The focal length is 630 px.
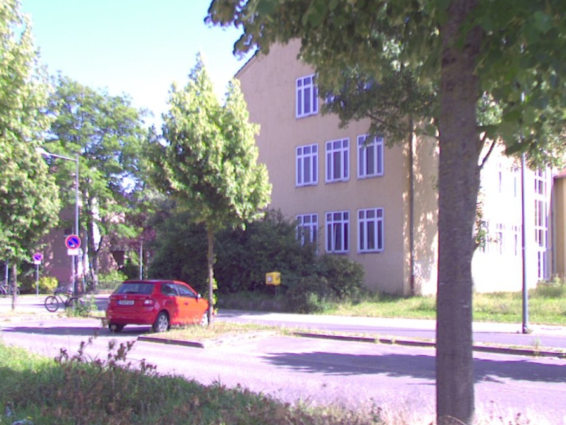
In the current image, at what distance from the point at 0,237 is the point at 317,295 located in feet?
39.7

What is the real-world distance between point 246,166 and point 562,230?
3447 centimetres

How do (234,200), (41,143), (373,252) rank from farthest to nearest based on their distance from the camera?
(373,252), (234,200), (41,143)

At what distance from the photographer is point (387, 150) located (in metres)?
30.0

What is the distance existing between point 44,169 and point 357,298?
1333cm

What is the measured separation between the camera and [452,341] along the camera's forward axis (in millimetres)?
14662

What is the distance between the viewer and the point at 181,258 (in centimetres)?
2929

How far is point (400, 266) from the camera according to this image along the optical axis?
28970 millimetres

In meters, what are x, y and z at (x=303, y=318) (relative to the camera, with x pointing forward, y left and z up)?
(22.44, -0.75, -3.67)

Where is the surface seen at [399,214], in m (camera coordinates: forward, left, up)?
(29.25, -5.40, -0.12)

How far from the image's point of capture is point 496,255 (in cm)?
3641

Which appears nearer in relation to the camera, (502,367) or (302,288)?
(502,367)

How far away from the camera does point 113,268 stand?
194 feet

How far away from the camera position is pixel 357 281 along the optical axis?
86.0 ft

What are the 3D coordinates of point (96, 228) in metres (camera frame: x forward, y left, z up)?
(57.28, 16.83, -1.38)

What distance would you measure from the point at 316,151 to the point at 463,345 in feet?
65.0

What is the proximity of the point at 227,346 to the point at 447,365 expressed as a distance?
516 centimetres

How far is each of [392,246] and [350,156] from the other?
16.2 ft

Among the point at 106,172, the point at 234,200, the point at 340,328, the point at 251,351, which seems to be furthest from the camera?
the point at 106,172

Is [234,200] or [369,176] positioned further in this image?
[369,176]

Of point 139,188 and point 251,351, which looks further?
point 139,188

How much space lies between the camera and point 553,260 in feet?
141

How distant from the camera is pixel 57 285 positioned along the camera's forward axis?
177ft
